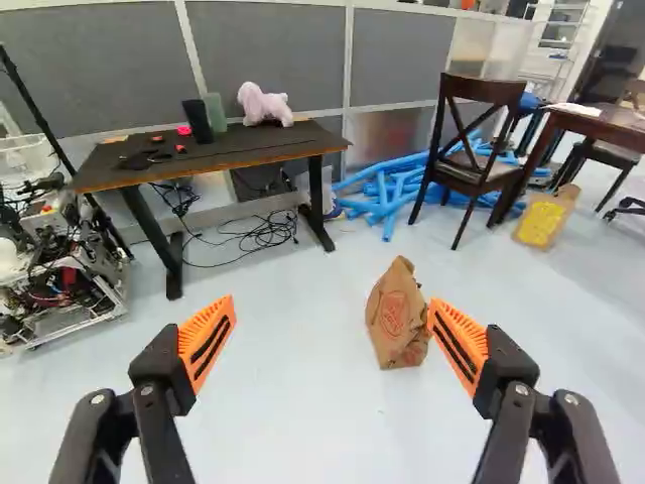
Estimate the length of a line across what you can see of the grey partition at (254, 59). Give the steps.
Actual size ≈ 81.5 cm
Opposite edges: (200, 59), (343, 59)
Apparent size = 343 - 200 = 143 px
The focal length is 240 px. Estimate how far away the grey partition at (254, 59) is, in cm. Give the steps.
Depth = focal length · actual size / apparent size = 240 · 81.5 / 143 = 136.8 cm
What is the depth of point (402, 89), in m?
1.739
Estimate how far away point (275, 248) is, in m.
1.554
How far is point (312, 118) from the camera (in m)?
1.603
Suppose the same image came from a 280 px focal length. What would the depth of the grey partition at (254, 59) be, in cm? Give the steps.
Depth = focal length · actual size / apparent size = 280 · 81.5 / 143 = 159.6 cm
